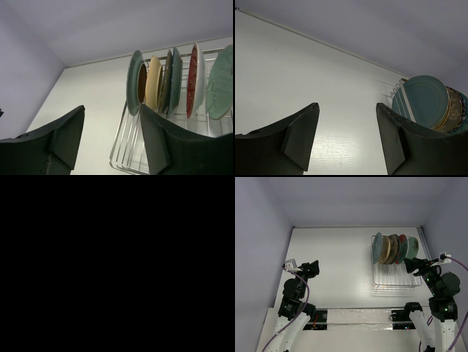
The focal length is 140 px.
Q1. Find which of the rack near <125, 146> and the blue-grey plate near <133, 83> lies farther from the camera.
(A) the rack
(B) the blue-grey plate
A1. A

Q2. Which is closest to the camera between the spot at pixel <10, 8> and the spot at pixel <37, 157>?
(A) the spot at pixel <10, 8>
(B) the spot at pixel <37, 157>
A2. B

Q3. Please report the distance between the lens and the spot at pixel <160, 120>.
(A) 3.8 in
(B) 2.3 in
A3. A

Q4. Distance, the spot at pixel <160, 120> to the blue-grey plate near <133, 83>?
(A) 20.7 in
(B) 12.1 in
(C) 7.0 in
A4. B

